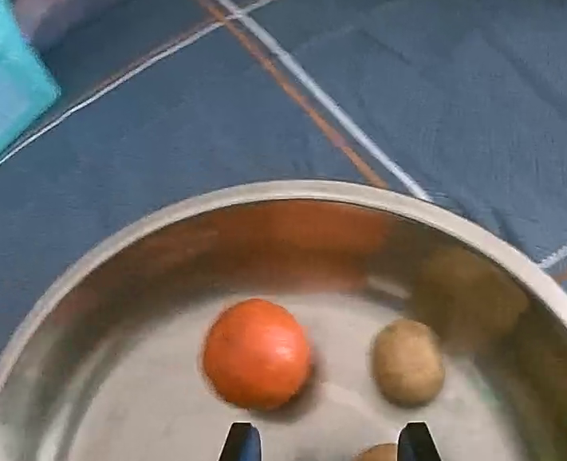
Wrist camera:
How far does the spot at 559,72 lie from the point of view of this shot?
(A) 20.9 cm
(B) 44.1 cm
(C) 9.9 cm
A
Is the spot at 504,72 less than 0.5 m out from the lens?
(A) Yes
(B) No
A
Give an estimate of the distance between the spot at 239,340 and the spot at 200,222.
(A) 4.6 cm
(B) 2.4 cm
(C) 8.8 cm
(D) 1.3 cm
A
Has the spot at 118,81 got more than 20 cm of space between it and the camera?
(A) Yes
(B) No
A
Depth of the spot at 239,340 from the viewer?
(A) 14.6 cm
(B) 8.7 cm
A
